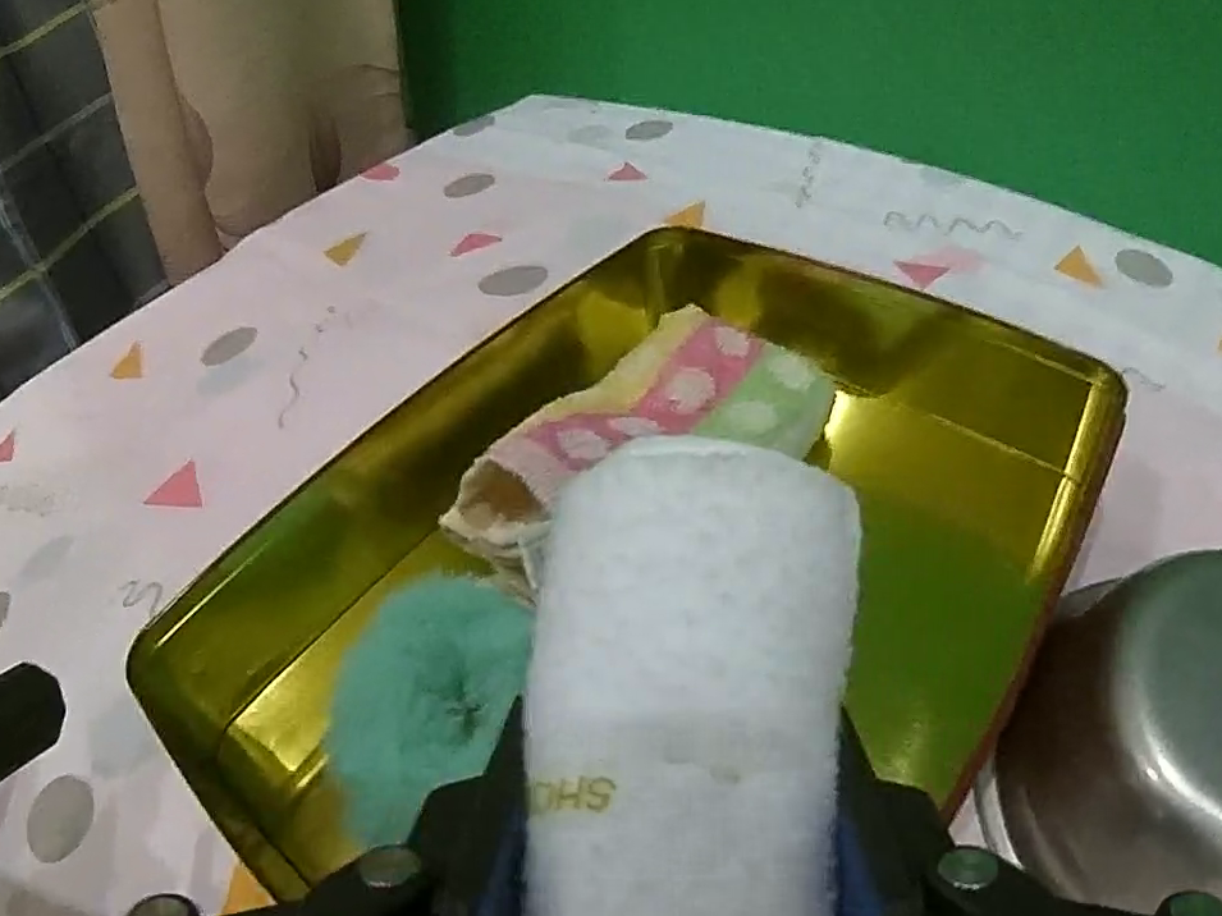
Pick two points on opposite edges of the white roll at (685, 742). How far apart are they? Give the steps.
True size ≈ 3.9 cm
Endpoints: (526, 742), (837, 742)
Size in the image = 837 - 526 = 311 px
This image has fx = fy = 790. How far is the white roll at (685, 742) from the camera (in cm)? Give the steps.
Distance = focal length × true size / size in the image = 790 × 3.9 / 311 = 9.9 cm
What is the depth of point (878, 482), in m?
0.245
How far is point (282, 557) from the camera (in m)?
0.196
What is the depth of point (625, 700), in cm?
9.2
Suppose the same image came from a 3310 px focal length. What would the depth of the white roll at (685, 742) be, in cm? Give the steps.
Distance = focal length × true size / size in the image = 3310 × 3.9 / 311 = 41.5 cm
